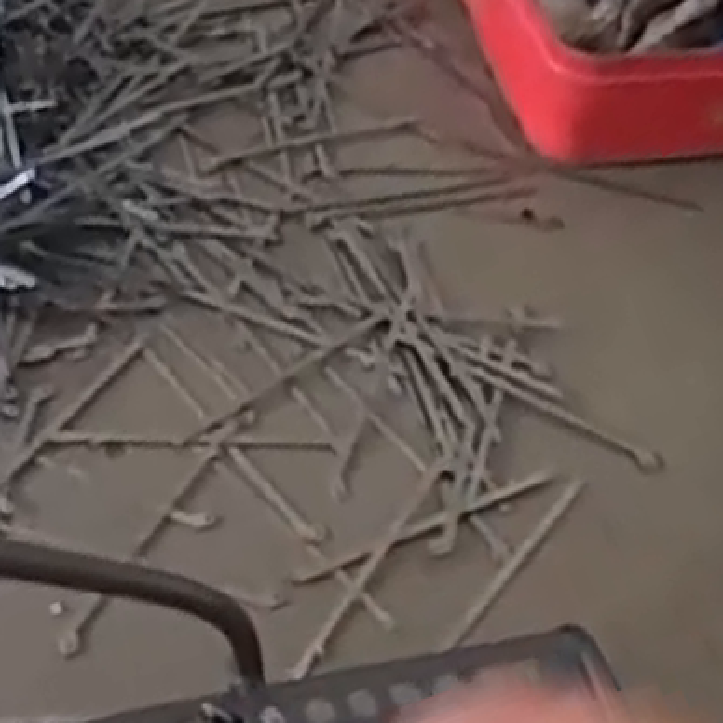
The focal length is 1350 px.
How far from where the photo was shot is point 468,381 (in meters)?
0.540

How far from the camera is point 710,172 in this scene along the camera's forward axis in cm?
64.3

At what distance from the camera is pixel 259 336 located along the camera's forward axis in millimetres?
541

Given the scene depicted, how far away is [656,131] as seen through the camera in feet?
2.030

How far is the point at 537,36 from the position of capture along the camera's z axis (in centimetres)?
61.6

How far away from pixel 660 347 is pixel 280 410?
16.0 cm

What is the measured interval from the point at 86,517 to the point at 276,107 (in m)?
0.239

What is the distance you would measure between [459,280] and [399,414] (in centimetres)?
8.0

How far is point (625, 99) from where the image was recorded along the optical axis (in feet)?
1.970

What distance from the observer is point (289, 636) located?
18.15 inches

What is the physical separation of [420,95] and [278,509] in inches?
9.90

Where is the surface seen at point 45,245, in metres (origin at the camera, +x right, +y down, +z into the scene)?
(-0.129, -0.047, 0.543)

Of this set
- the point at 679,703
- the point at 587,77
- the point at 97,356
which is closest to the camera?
the point at 679,703

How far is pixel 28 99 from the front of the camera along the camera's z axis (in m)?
0.578

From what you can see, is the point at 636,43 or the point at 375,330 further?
the point at 636,43

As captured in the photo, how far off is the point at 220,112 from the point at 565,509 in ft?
0.807

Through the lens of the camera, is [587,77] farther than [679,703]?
Yes

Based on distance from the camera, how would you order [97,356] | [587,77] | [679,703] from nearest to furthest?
[679,703]
[97,356]
[587,77]

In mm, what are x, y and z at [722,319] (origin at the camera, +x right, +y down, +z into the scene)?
(149, -18, 586)

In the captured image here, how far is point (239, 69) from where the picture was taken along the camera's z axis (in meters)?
0.639

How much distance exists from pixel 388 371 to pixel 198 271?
3.54 inches

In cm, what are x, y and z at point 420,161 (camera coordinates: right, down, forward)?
(2.7, -9.2, 62.5)
